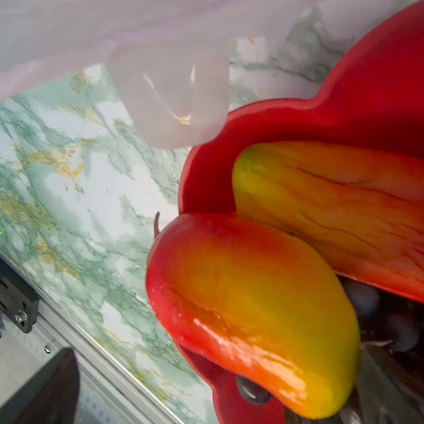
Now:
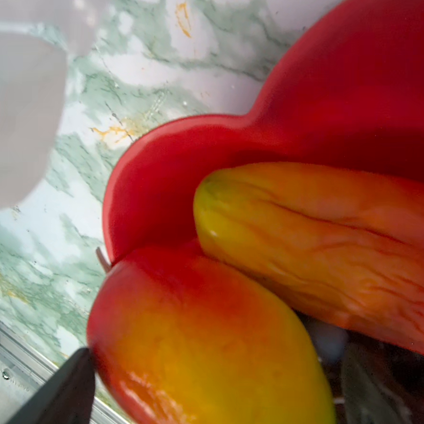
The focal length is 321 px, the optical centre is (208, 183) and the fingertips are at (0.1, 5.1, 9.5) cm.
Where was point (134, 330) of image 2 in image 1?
[196, 268]
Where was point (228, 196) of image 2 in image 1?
[264, 162]
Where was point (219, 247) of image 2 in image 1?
[257, 203]
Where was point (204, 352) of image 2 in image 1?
[257, 277]
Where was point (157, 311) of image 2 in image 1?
[214, 253]
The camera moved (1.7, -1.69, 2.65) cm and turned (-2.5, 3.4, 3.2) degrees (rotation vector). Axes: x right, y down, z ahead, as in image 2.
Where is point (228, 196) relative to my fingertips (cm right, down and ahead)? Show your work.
Same point in image 1: (264, 162)
Lens distortion: small
Without the rotation = (264, 162) rotated by (2.5, -3.4, -3.2) degrees = (243, 146)
Shift in y = 146 − 196 = -50 px
Pixels from centre = 146 − 183 = -37 px
Depth = (focal length × move down − pixels from centre × move ahead) ÷ shift = (321 × (-1.69) − (-37) × 2.65) ÷ (-50) = (-542.49 − (-98.05)) ÷ (-50) = -444.44 ÷ (-50) = 8.9 cm
Right of the camera = (x − centre x) × depth ÷ focal length = (228 − 208) × 8.9 ÷ 321 = 0.6 cm
Down from the camera = (y − centre y) × depth ÷ focal length = (196 − 183) × 8.9 ÷ 321 = 0.4 cm
From the fingertips = (right, down, depth) − fingertips = (0.6, 0.4, 8.9) − (0.1, 5.1, 9.5) = (0.5, -4.7, -0.6) cm
Between the fingers? no
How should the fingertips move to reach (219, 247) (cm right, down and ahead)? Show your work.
Same point in image 1: (257, 203)
Lens distortion: small
Without the rotation = (257, 203) rotated by (2.5, -3.4, -3.2) degrees = (238, 187)
Shift in y = 187 − 247 = -60 px
Pixels from centre = 187 − 183 = 4 px
Depth = (focal length × move down − pixels from centre × move ahead) ÷ shift = (321 × (-1.69) − 4 × 2.65) ÷ (-60) = (-542.49 − 10.6) ÷ (-60) = -553.09 ÷ (-60) = 9.2 cm
Right of the camera = (x − centre x) × depth ÷ focal length = (219 − 208) × 9.2 ÷ 321 = 0.3 cm
Down from the camera = (y − centre y) × depth ÷ focal length = (247 − 183) × 9.2 ÷ 321 = 1.8 cm
From the fingertips = (right, down, depth) − fingertips = (0.3, 1.8, 9.2) − (0.1, 5.1, 9.5) = (0.2, -3.3, -0.3) cm
Between the fingers? no
